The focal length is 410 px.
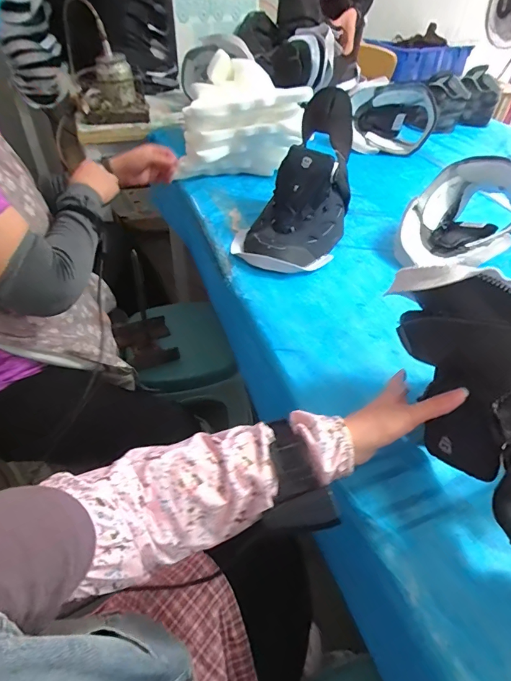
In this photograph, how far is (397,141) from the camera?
4.006 ft

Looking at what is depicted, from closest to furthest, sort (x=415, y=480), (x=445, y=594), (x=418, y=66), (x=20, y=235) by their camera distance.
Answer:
1. (x=445, y=594)
2. (x=415, y=480)
3. (x=20, y=235)
4. (x=418, y=66)

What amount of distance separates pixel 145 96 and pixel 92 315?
39.71 inches

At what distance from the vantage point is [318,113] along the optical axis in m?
0.755

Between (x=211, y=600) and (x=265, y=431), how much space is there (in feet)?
0.855

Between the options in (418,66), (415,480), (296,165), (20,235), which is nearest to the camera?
(415,480)

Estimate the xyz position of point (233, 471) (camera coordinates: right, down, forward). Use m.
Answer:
(-0.020, 0.118, 0.367)

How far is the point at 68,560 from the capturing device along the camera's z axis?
0.843ft

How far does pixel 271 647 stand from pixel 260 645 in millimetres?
16

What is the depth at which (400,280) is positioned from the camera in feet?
1.328

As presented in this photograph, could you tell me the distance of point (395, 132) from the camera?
4.010 ft

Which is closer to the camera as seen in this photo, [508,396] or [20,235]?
[508,396]

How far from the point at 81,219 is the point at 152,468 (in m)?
0.542

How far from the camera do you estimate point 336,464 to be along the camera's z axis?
1.246 ft

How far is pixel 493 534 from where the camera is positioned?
0.416 metres

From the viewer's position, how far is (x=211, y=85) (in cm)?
106.2

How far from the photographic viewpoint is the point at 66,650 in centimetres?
22.1

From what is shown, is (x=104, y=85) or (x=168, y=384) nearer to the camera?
(x=168, y=384)

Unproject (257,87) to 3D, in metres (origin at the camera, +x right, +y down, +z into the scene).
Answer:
(0.004, -0.714, 1.150)

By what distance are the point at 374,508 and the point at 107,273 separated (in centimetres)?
89.9

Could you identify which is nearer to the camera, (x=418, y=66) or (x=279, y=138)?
(x=279, y=138)

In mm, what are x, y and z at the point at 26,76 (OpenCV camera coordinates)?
(-1006, -1161, 1791)

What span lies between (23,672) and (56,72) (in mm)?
2101
